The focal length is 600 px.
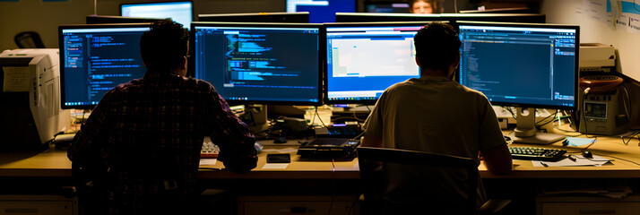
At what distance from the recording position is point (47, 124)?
2602 mm

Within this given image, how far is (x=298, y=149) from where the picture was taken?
2.36 metres

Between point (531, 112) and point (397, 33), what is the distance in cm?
69

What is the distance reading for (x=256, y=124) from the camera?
2848 mm

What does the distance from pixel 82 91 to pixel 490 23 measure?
1.81 meters

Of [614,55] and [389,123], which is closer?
[389,123]

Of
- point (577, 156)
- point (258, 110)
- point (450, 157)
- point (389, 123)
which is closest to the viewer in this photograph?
point (450, 157)

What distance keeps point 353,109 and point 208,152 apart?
0.98 meters

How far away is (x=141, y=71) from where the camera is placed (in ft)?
8.83

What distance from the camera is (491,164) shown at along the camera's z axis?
1978 mm

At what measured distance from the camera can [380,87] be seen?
8.91 feet

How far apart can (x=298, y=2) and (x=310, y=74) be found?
10.3 feet

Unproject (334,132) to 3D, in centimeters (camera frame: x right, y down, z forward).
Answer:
(7, 11, 272)

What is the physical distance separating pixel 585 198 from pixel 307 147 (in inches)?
41.7

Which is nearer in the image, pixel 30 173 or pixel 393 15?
pixel 30 173

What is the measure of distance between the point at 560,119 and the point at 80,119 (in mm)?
2460

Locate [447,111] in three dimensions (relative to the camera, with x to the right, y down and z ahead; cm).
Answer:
(39, 1, 184)

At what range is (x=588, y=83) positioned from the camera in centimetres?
272

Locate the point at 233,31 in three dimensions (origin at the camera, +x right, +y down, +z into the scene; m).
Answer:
(-0.38, -0.33, 2.67)

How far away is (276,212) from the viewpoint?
234 cm

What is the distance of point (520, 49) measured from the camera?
2.56 m

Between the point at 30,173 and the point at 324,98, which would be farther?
the point at 324,98

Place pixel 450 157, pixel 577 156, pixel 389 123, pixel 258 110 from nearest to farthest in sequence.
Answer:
1. pixel 450 157
2. pixel 389 123
3. pixel 577 156
4. pixel 258 110
